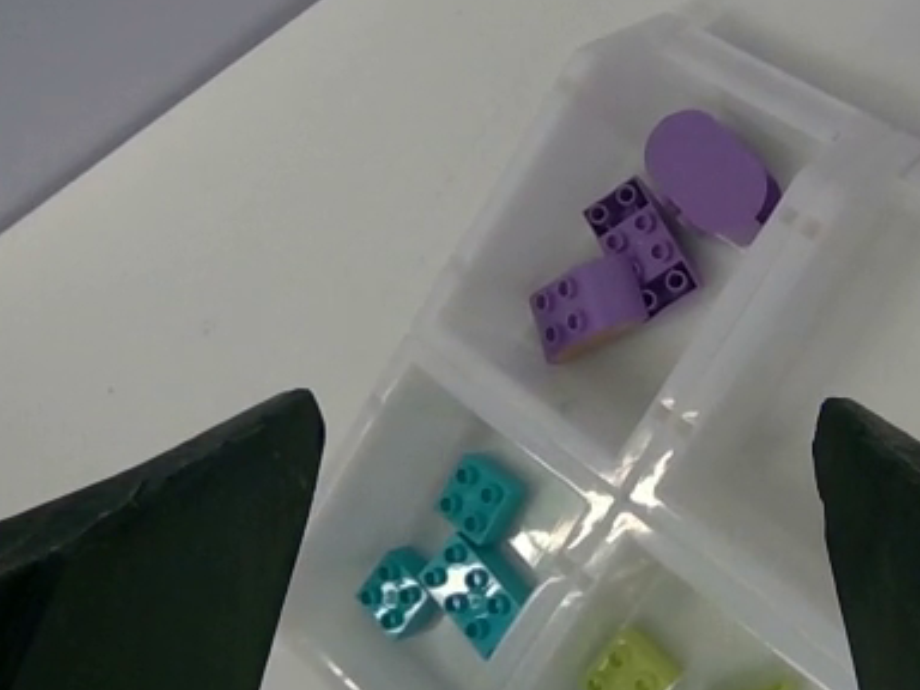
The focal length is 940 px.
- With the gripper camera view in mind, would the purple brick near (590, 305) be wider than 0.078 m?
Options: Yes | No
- No
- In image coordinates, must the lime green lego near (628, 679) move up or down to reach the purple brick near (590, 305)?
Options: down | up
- up
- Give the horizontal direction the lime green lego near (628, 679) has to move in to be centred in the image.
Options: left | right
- left
